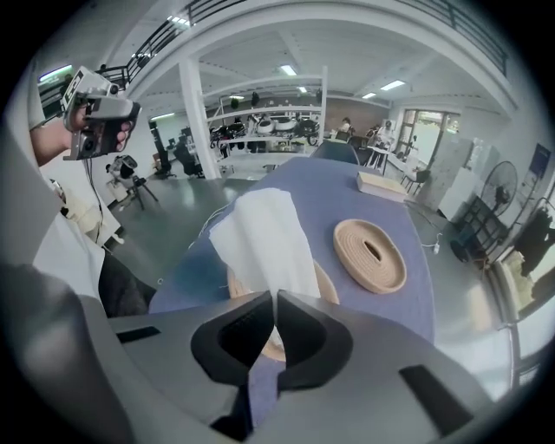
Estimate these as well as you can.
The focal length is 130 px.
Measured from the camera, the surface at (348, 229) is 33.6 cm away.
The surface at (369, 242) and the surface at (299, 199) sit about 27.9 cm from each other.
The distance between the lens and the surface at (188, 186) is 237.8 cm.
